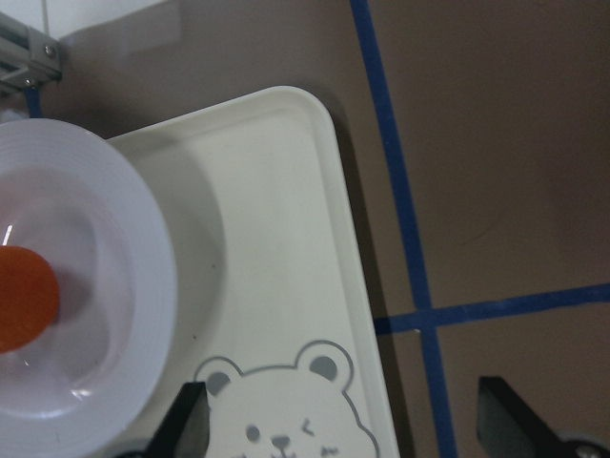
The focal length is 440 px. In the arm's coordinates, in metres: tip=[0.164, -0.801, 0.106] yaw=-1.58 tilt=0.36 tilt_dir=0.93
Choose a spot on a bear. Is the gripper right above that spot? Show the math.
Bear: at (291, 410)
Where the gripper would land: (379, 343)
Gap right in the image ~ -0.056 m
Gap up in the image ~ -0.042 m
Image right, in the arm's axes = (cos(yaw), sin(yaw)) = (cos(-1.58), sin(-1.58)) = (-0.009, -1.000)
Image up, in the arm's axes = (-sin(yaw), cos(yaw)) = (1.000, -0.009)
Move = gap right * image right + gap up * image up = -0.056 * (-0.009, -1.000) + (-0.042) * (1.000, -0.009) = (-0.041, 0.056) m
Target = tip + move = (0.164, -0.801) + (-0.041, 0.056) = (0.123, -0.745) m
Distance to move = sqrt((-0.041)**2 + 0.056**2) = 0.069 m
Lined up (within 0.02 m)? 0.069 >= 0.02, so no
